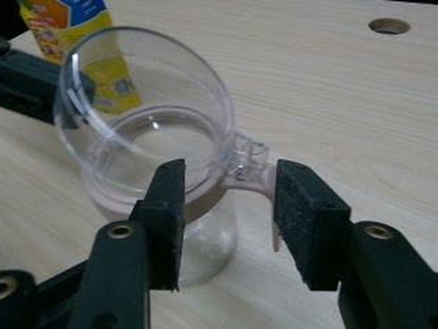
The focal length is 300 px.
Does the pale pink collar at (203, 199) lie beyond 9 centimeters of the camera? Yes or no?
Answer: yes
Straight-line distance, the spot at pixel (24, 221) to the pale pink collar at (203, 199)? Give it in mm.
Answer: ~194 millimeters
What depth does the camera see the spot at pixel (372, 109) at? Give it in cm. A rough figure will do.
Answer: Roughly 30 centimeters.
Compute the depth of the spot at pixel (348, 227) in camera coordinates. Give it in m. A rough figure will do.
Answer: Close to 0.08 meters.
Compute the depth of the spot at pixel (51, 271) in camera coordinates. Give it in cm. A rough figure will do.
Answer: Around 21 centimeters.
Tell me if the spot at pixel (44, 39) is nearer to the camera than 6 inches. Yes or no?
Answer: no
